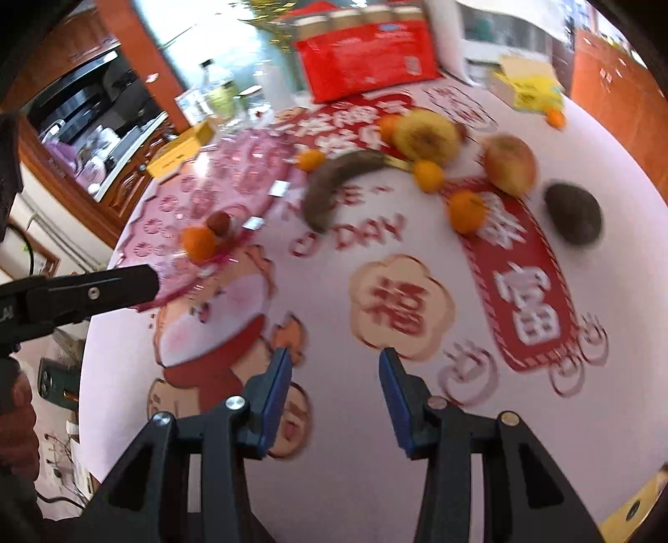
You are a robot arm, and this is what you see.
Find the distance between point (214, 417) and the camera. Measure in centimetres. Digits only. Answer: 6.6
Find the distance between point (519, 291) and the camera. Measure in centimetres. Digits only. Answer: 17.5
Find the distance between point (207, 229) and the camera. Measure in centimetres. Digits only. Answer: 27.1
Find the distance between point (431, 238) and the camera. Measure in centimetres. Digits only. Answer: 22.1
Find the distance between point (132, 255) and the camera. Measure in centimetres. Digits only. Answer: 26.5
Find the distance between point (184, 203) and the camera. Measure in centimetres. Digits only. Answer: 32.7
